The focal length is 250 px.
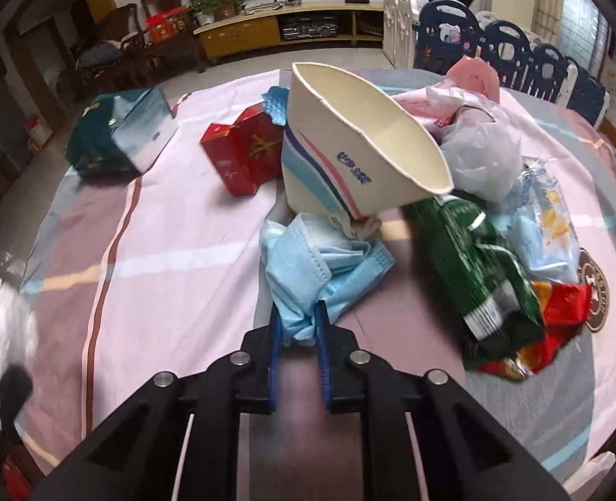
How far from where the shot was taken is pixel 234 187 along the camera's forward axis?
7.30 inches

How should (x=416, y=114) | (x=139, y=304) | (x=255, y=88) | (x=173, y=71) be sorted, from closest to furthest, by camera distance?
(x=139, y=304)
(x=416, y=114)
(x=255, y=88)
(x=173, y=71)

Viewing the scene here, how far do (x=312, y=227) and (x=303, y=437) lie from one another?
0.114 m

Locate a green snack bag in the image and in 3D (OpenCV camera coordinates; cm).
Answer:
(476,262), at (8.7, 0.6, 11.0)

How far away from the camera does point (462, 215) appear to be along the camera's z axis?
0.119 metres

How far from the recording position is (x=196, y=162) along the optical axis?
22.3 cm

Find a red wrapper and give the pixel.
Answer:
(552, 319)

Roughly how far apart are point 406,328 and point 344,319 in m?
0.037

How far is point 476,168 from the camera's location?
136mm

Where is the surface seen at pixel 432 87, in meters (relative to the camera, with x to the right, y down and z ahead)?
(0.094, -0.121, 0.144)

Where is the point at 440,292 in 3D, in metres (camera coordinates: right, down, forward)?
(0.083, 0.027, 0.142)

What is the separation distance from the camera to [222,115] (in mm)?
264

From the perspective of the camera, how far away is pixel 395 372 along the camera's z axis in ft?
0.234

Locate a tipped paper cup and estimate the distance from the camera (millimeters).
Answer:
(357, 149), 103 millimeters

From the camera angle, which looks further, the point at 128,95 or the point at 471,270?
the point at 128,95

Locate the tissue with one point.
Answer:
[2,319]

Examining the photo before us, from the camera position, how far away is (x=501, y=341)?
99mm

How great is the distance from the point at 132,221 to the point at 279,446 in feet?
0.714

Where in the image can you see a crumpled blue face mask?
[324,262]

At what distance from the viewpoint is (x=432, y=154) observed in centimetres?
10.7

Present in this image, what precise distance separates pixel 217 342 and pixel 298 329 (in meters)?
0.063

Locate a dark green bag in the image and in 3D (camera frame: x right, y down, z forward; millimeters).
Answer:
(117, 138), at (-189, -111, 183)

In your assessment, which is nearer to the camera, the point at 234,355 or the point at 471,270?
the point at 234,355
